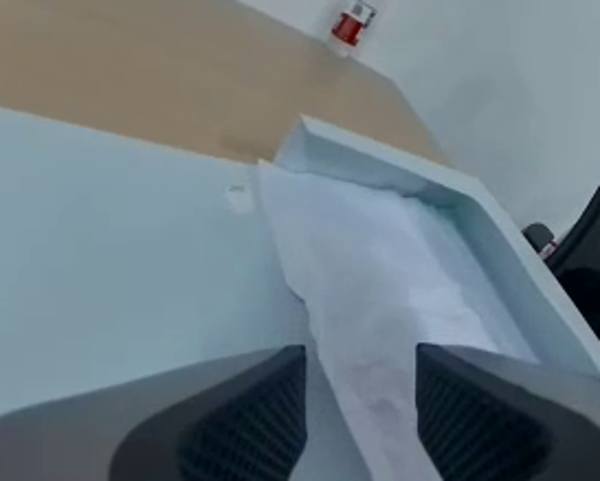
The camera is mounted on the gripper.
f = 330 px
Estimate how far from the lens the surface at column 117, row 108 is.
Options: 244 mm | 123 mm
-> 244 mm
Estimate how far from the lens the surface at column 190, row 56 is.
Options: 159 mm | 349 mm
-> 349 mm
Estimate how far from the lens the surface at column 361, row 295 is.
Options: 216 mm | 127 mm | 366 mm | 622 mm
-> 216 mm
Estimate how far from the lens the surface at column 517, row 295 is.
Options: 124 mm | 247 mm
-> 247 mm
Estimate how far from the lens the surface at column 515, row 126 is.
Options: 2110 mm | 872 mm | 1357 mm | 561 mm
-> 872 mm
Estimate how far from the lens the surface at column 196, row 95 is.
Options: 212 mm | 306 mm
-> 306 mm
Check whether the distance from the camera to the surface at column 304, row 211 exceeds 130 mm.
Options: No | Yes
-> Yes
